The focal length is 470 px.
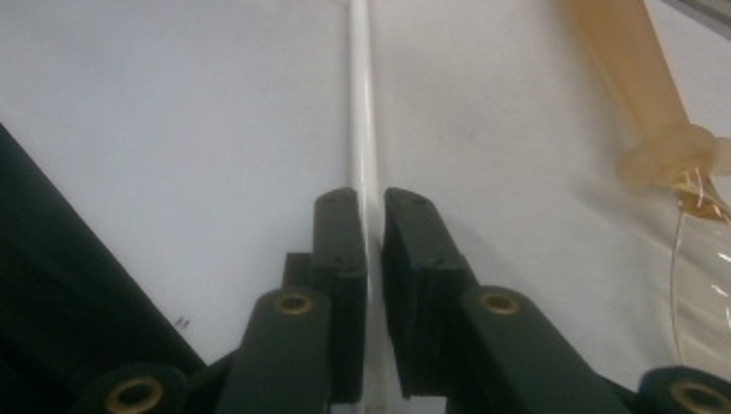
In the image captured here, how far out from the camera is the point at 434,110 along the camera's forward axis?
13.2 cm

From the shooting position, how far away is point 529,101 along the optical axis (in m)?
0.134

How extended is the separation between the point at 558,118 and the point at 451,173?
0.113ft

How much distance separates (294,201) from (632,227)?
0.269 feet

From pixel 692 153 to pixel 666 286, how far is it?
0.100ft

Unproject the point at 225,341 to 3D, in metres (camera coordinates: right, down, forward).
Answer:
(-0.032, 0.030, 0.105)

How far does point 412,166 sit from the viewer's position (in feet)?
0.408

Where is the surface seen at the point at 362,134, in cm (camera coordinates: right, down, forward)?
(-0.1, -2.0, 12.8)

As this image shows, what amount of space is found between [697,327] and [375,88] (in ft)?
0.312

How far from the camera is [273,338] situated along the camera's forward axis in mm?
60

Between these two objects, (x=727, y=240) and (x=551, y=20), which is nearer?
(x=727, y=240)

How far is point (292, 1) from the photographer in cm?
14.9

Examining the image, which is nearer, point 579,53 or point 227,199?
point 227,199

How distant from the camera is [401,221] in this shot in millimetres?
87

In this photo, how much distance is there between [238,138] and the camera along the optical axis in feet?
0.417

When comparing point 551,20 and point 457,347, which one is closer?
point 457,347

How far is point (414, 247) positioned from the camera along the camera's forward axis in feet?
0.258

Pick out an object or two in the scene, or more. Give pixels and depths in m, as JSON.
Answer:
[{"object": "thin white stick", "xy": [362, 96], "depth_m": 0.133}, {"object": "amber handle", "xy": [627, 64], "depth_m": 0.125}]
